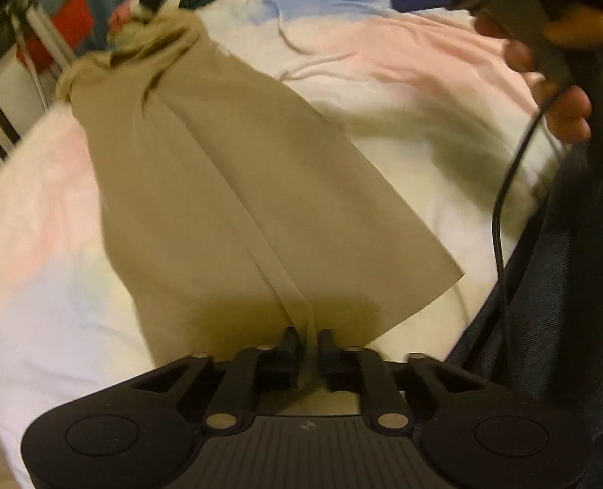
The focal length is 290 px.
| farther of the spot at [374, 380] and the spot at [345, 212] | the spot at [345, 212] |
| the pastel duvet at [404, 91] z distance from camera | 24 centimeters |
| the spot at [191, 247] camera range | 18 centimeters |
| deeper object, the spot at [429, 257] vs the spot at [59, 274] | the spot at [59, 274] |
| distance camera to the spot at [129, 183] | 21 centimeters |
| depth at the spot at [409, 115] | 22 centimeters |
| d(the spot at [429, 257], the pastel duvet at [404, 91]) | 16 centimeters |
